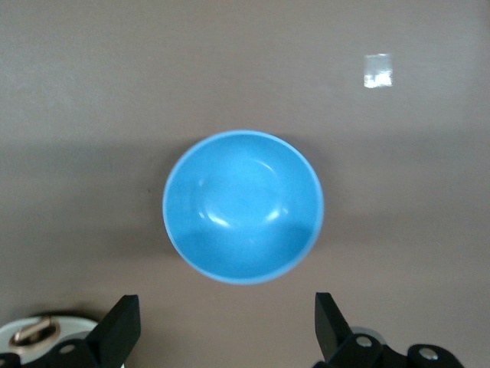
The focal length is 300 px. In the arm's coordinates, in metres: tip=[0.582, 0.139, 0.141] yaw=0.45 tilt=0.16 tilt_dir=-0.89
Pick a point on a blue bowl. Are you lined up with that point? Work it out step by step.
Blue bowl: pixel (243, 198)
Spot straight below the gripper: (231, 217)
Error right in the picture ≈ 0.012 m
Error up in the picture ≈ 0.019 m
Picture right, in the arm's axes = (cos(yaw), sin(yaw)) = (cos(0.45), sin(0.45)) = (0.900, 0.435)
Picture up, in the arm's axes = (-sin(yaw), cos(yaw)) = (-0.435, 0.900)
Move = error right × picture right + error up × picture up = 0.012 × (0.900, 0.435) + 0.019 × (-0.435, 0.900) = (0.003, 0.022) m
Goal = tip + move = (0.582, 0.139) + (0.003, 0.022) = (0.585, 0.161) m
Distance to move = √(0.003² + 0.022²) = 0.022 m
Lined up (within 0.02 m)? 0.022 ≥ 0.02, so no
